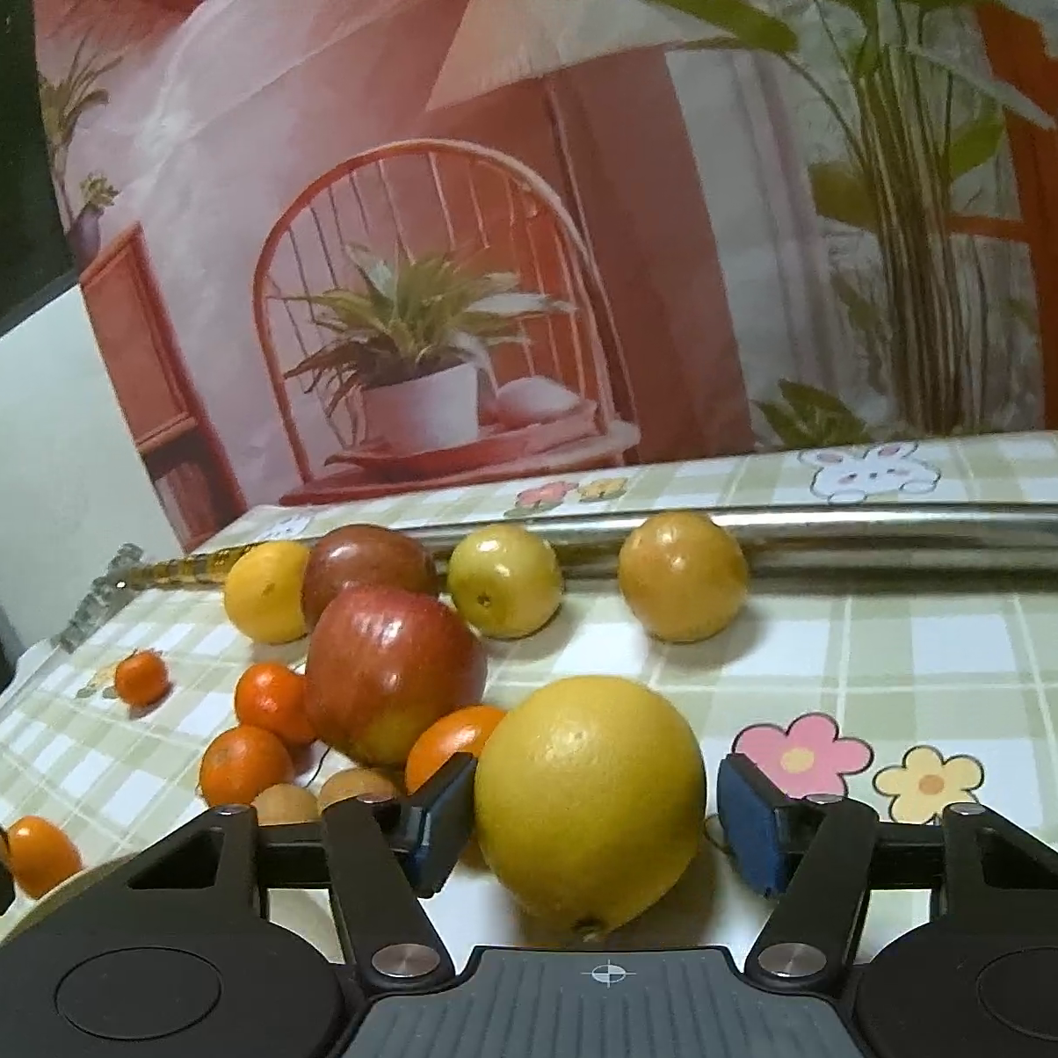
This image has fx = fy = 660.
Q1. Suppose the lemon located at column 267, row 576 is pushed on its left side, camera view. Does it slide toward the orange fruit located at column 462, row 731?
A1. Yes

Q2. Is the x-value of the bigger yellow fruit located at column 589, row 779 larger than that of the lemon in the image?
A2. Yes

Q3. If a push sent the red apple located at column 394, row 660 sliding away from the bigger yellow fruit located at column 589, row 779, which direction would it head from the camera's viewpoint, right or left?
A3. Left

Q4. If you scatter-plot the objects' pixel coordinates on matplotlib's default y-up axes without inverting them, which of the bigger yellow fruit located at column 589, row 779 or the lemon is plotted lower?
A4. The lemon

